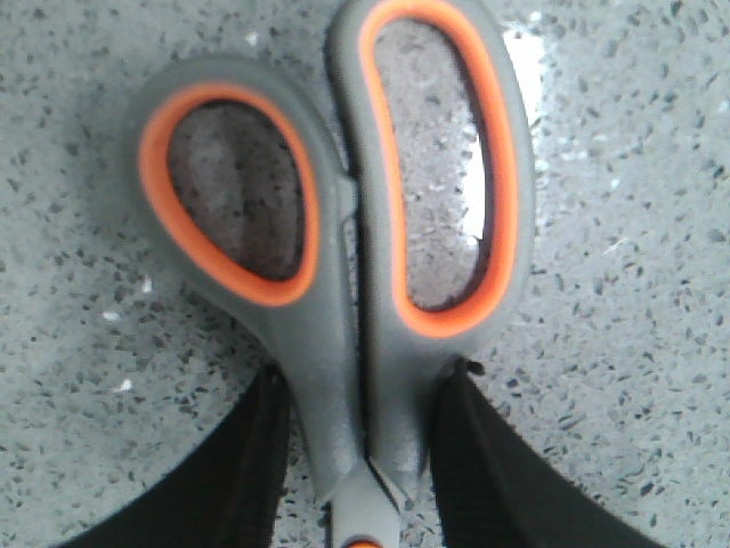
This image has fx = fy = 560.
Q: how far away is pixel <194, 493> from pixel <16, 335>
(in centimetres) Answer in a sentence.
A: A string stretched from pixel <16, 335> to pixel <194, 493> would measure 7.8cm.
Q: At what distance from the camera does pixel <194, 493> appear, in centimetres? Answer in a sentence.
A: Relative to the camera, pixel <194, 493> sits at a depth of 7.1cm.
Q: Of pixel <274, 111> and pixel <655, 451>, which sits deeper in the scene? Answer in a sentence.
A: Comparing how far pixel <274, 111> and pixel <655, 451> are from the camera, the farther is pixel <655, 451>.
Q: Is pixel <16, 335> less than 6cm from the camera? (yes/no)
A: no
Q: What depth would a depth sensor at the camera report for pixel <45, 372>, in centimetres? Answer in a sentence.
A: Along the camera's viewing axis, pixel <45, 372> is 12.7cm out.
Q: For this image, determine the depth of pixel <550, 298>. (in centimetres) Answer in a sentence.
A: Pixel <550, 298> has a depth from the camera of 12.3cm.
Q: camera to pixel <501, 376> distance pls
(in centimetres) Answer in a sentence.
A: Pixel <501, 376> has a depth from the camera of 12.6cm.
